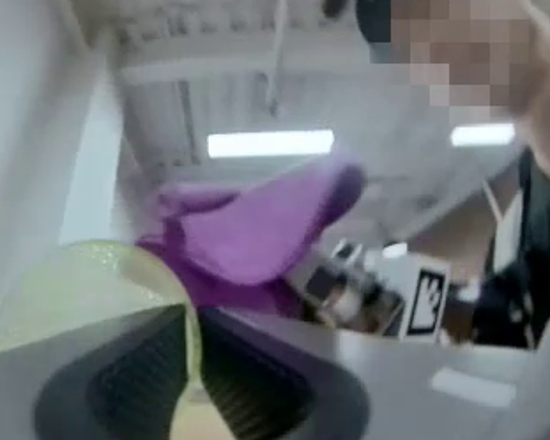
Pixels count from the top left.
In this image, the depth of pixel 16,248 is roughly 0.744 meters.
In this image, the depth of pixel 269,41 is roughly 1.791 meters.
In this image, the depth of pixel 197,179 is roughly 3.412 meters.
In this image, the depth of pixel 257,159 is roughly 3.470 meters.
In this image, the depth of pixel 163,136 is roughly 2.719 meters.
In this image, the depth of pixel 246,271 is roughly 0.147 meters.
